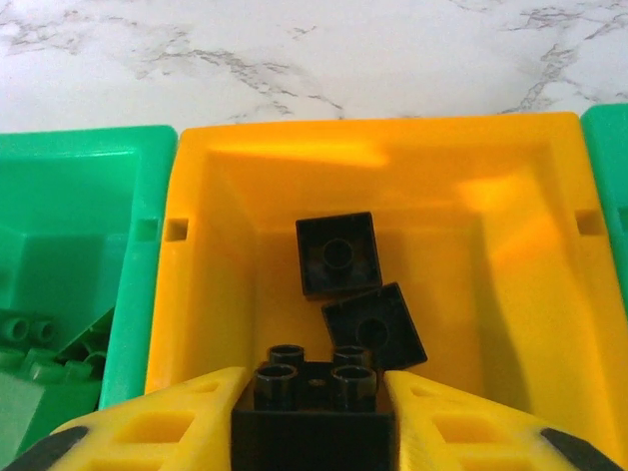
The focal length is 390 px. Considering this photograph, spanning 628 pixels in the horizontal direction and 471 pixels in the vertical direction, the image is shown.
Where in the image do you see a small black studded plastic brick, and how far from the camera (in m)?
[314, 430], 0.071 m

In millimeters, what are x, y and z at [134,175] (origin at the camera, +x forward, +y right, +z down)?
(131, -60, -20)

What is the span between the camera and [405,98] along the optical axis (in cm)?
20.9

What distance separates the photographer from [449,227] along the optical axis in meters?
0.17

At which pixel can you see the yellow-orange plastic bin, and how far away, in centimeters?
(513, 254), 13.9 centimeters

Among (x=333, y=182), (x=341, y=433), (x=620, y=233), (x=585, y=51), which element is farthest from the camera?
(x=585, y=51)

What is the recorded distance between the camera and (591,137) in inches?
4.34

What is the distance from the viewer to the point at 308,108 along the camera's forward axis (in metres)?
0.21

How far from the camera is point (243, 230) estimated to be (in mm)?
156

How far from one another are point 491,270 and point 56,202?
17.3 centimetres

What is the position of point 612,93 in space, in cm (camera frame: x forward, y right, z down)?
(20.1, 15.3, -7.3)

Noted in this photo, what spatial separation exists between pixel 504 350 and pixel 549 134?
8.1cm

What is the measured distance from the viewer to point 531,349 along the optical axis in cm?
12.8

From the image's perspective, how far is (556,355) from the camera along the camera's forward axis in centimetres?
11.3

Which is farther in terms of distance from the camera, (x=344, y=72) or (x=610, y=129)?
(x=344, y=72)

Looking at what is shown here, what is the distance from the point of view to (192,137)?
0.12 m

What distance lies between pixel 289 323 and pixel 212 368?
0.06 meters

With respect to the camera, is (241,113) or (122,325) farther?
(241,113)

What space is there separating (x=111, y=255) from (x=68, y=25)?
0.522 feet
